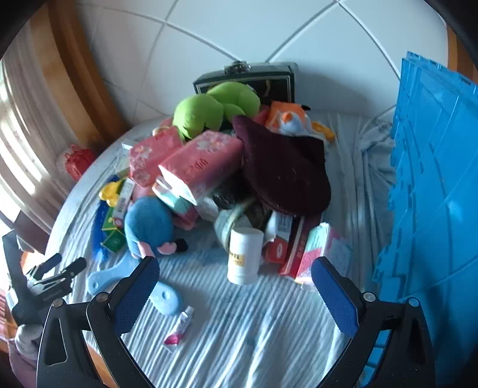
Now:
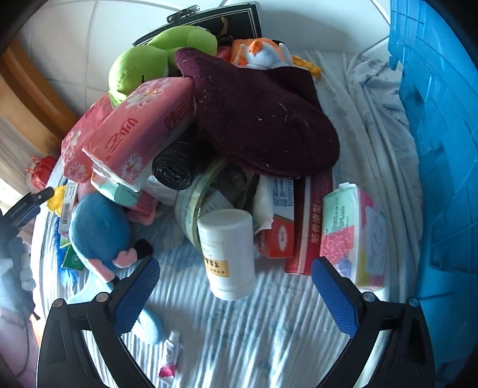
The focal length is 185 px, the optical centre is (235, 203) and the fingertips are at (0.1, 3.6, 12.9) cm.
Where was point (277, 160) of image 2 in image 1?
[285, 203]
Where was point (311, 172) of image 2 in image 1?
[305, 214]
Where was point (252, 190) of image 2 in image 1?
[266, 219]
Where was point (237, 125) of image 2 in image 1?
[266, 179]
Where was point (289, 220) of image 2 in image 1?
[285, 241]
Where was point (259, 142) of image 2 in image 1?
[276, 191]
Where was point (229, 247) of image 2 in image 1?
[248, 248]
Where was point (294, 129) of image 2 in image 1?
[299, 186]
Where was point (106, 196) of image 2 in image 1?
[165, 202]
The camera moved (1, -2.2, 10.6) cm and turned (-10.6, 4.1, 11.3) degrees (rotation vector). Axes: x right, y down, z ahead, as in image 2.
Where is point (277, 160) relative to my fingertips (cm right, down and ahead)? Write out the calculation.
In image 1: (285, 203)
Lens distortion: small
Without the rotation = (285, 203) rotated by (10.6, -4.1, -11.3) degrees = (268, 160)
Disparity in x = 268 - 277 = -9 px, too small to triangulate
Estimated depth ≈ 14.4 cm
Right of the camera ≈ 3.4 cm
Down from the camera ≈ -3.5 cm
From the fingertips = (right, down, depth) - fingertips = (3.4, -3.5, 14.4) - (0.1, 3.6, 12.9) = (3.3, -7.1, 1.5) cm
Between the fingers? no
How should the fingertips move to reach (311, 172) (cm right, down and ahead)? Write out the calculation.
In image 1: (305, 214)
Lens distortion: small
Without the rotation = (305, 214) rotated by (10.6, -4.1, -11.3) degrees = (288, 167)
Disparity in x = 288 - 311 = -23 px
Pixels from centre = 288 - 235 = 53 px
Depth = (focal length * move right - pixels from centre * move ahead) / disparity = (185 * 1 - 53 * 10.6) / (-23) = (185 - 561.8) / (-23) = -376.8 / (-23) = 16.4 cm
Right of the camera ≈ 7.2 cm
Down from the camera ≈ -2.9 cm
From the fingertips = (right, down, depth) - fingertips = (7.2, -2.9, 16.4) - (0.1, 3.6, 12.9) = (7.1, -6.5, 3.5) cm
Between the fingers? no
